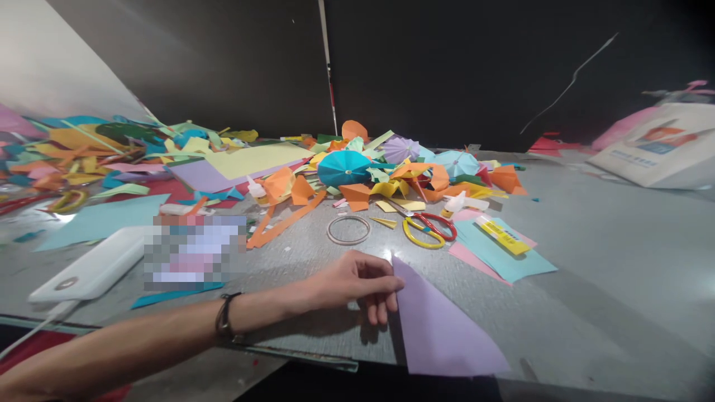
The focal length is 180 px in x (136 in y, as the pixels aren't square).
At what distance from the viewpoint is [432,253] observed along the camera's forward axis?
0.328 m

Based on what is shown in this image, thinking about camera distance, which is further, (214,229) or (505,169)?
(505,169)

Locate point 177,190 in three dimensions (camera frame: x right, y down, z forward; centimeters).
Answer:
(-50.0, -3.1, 47.9)

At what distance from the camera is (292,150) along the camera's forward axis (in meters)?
0.674

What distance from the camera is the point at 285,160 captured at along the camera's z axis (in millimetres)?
615

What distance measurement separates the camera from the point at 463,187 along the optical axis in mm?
465

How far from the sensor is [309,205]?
16.90 inches

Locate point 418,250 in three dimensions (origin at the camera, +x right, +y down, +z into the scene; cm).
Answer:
(9.6, 12.7, 33.0)

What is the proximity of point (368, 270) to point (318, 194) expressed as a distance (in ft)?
0.904

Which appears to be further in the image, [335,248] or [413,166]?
[413,166]

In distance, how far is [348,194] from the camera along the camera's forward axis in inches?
17.10

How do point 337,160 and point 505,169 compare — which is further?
point 505,169

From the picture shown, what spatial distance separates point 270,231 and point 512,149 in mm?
2113

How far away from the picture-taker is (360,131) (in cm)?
71.2

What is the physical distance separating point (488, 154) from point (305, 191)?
2.501 ft

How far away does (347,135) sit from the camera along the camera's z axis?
2.174 feet

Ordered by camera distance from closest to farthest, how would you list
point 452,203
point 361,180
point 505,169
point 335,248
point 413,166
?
point 335,248
point 452,203
point 413,166
point 361,180
point 505,169

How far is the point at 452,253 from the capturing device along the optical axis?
32.9 cm

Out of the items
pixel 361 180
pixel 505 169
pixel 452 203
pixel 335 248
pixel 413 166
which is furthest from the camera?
pixel 505 169

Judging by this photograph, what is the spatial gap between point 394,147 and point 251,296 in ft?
1.724

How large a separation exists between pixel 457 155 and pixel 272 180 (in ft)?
1.645

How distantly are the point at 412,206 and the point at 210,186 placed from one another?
1.771 ft

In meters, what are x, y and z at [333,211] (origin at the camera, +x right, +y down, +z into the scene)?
(-0.076, 0.039, 0.413)
